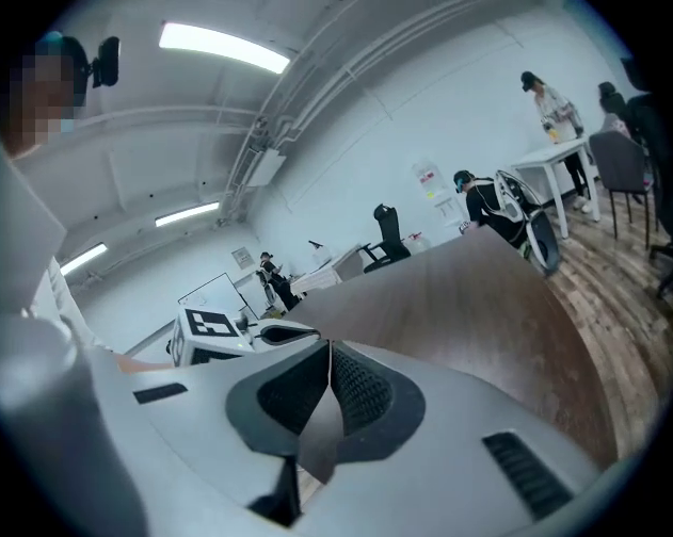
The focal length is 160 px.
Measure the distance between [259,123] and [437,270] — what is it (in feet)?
8.282

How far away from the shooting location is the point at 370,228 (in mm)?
2578

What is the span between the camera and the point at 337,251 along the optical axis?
10.325ft

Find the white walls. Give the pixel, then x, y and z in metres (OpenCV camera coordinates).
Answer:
(347, 158), at (0.179, -1.759, 2.259)

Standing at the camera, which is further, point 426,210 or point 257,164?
point 257,164

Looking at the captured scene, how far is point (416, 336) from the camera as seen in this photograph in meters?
0.313

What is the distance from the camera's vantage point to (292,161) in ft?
9.110

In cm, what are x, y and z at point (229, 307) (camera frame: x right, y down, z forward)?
(-234.4, 87.4, 311.4)

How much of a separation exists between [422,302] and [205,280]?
4.414 m

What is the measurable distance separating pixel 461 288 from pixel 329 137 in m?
2.957

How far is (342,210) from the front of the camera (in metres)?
2.703

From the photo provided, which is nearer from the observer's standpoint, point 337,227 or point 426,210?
point 426,210

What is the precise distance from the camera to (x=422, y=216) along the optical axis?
2060mm

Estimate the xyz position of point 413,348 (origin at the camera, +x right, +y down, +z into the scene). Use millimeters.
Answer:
(154, 162, 289)

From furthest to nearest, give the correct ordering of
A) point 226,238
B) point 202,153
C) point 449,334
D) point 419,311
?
1. point 226,238
2. point 202,153
3. point 419,311
4. point 449,334

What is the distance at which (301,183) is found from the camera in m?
2.916

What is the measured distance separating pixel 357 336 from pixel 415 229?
219.8cm

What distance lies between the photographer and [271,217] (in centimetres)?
376.6
